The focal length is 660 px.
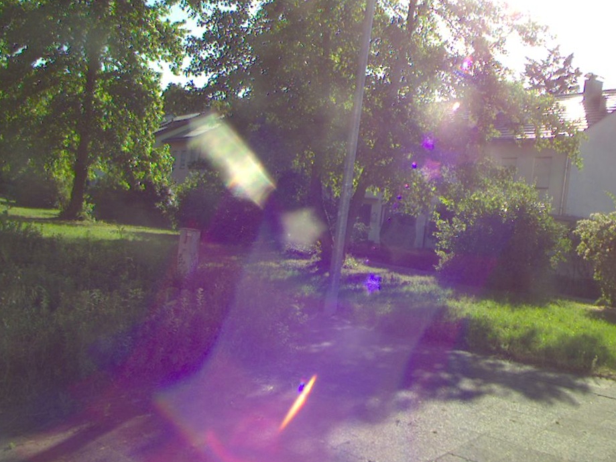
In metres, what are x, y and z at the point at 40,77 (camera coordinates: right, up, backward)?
(-10.67, 5.94, -28.06)

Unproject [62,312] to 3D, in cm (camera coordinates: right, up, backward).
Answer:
(-185, -60, -526)

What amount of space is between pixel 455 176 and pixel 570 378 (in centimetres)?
1020

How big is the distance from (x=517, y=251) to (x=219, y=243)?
11960mm

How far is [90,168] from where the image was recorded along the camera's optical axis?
25.5 m

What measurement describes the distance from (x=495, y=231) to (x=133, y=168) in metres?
15.1

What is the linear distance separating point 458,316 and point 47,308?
6.26 meters

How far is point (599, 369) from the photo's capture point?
25.4 feet

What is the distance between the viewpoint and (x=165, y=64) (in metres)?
28.2

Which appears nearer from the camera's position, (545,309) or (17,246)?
(17,246)

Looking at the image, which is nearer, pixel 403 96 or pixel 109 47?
pixel 403 96

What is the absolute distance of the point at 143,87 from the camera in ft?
92.8

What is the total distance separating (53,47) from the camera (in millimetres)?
23851

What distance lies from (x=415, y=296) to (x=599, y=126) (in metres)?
20.1

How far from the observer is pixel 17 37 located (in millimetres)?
25457

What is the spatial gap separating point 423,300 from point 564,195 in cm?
1876

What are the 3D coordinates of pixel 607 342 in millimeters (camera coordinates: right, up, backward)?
(4460, -1592, -9409)

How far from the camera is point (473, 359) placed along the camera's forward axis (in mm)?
8018

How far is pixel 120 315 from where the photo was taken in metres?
5.60

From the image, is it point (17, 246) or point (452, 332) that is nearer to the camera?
point (452, 332)

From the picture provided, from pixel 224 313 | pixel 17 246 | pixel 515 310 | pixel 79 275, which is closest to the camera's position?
pixel 224 313

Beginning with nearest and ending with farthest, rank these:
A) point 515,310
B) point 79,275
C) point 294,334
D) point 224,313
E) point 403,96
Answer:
point 224,313 < point 294,334 < point 79,275 < point 515,310 < point 403,96

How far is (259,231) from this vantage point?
24587mm
